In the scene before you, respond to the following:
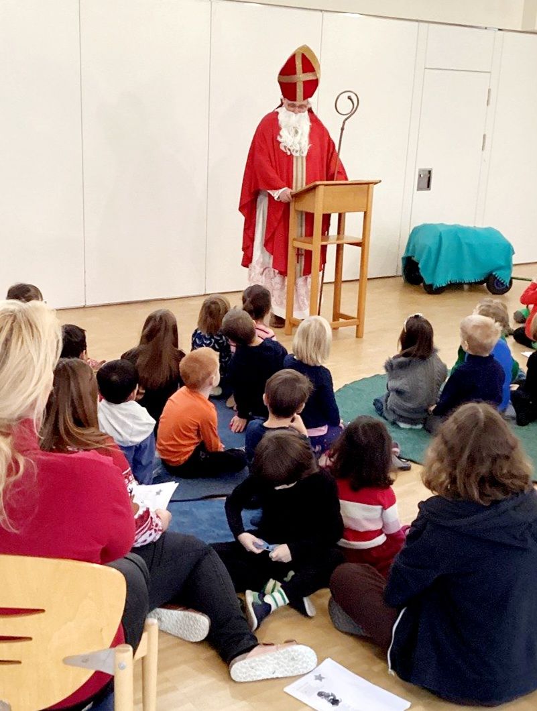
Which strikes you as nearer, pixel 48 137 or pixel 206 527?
pixel 206 527

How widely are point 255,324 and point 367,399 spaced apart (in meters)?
0.77

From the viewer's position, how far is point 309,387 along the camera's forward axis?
11.1 feet

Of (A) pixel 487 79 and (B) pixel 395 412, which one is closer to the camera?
(B) pixel 395 412

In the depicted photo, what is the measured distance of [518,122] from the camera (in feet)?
28.5

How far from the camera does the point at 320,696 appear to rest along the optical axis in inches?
93.4

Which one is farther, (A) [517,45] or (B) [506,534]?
(A) [517,45]

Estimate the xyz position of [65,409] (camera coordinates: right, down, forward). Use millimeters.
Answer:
(-527, 140, 2299)

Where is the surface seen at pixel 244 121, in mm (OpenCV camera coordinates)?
(-191, -1853, 7008)

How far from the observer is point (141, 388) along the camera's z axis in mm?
3979

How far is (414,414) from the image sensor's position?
441 cm

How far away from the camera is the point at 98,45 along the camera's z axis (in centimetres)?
622

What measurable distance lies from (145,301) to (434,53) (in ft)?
11.4

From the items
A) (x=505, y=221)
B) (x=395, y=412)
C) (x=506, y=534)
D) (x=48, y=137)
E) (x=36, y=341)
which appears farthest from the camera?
(x=505, y=221)

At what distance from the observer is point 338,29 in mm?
7246

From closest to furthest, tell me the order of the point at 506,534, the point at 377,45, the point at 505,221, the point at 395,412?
the point at 506,534, the point at 395,412, the point at 377,45, the point at 505,221

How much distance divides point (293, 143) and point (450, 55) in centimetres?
273

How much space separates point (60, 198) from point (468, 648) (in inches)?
193

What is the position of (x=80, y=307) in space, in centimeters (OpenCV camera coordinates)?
(-141, -36, 667)

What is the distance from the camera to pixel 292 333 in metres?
6.14

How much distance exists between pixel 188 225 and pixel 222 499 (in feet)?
12.6

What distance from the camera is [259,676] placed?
2.43 m

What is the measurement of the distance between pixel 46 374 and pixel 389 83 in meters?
6.70
